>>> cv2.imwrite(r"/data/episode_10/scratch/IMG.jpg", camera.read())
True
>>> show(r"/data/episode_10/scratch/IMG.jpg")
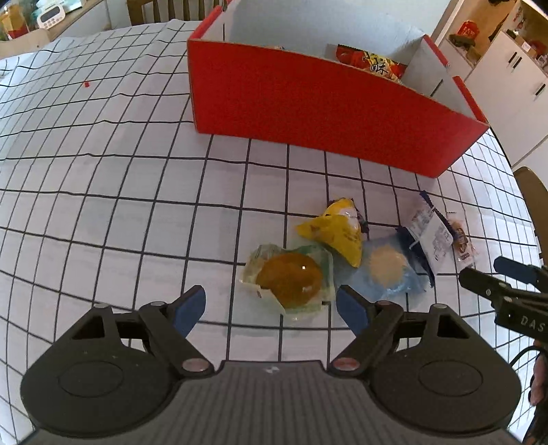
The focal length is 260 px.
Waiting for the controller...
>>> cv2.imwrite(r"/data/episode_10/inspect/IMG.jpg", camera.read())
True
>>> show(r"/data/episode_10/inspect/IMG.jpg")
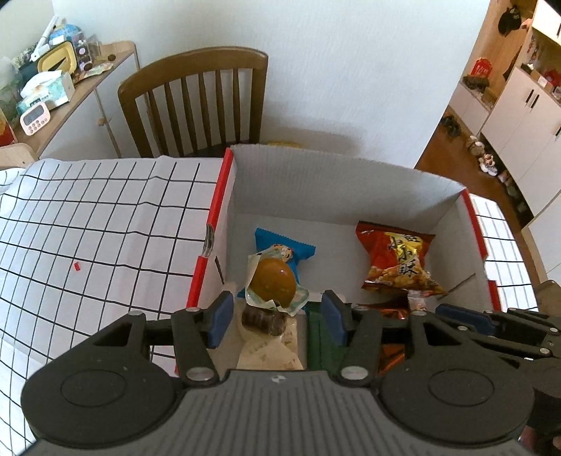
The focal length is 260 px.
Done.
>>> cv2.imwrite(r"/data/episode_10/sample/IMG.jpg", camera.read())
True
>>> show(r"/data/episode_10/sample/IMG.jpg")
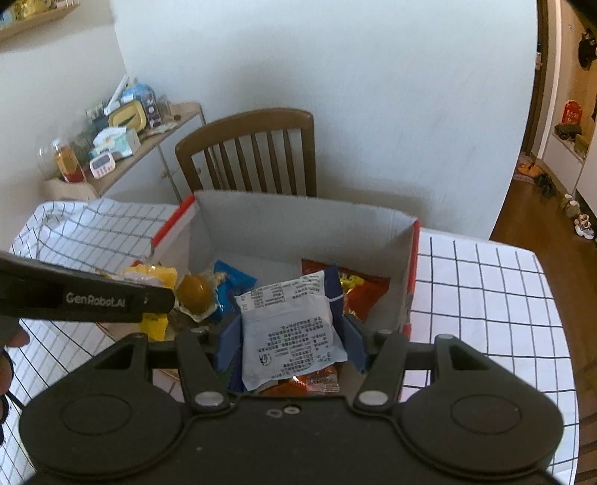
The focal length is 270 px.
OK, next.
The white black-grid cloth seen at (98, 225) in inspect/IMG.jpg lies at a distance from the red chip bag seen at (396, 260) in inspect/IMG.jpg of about thirty-nine centimetres.
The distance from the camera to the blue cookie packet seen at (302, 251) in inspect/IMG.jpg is twenty-eight centimetres.
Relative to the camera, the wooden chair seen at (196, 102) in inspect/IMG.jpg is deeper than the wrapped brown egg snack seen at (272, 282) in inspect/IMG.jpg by fifty-two centimetres.
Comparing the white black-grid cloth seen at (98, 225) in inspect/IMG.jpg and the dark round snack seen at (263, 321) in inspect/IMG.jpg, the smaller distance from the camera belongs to the dark round snack.
